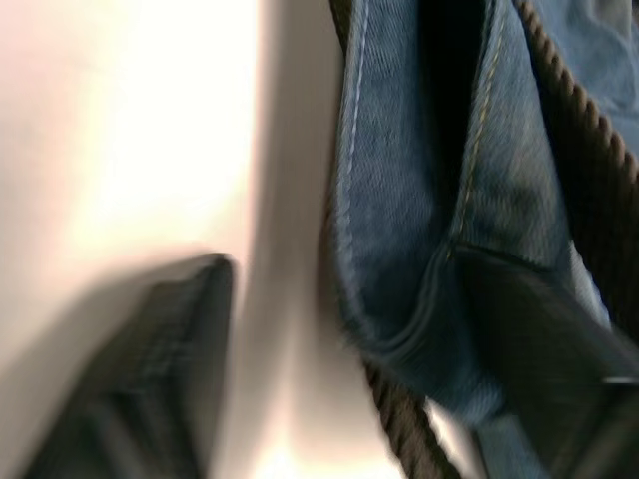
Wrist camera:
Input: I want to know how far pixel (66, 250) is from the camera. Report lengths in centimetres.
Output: Estimated at 7.6 cm.
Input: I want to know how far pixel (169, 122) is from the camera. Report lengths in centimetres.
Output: Estimated at 9.3 cm.
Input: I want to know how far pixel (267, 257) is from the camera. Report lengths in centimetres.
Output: Estimated at 10.4 cm.
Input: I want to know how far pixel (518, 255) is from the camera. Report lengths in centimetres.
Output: Estimated at 10.1 cm.
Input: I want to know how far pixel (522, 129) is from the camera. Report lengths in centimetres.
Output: Estimated at 10.9 cm.
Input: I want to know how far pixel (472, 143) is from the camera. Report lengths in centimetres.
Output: Estimated at 10.7 cm.
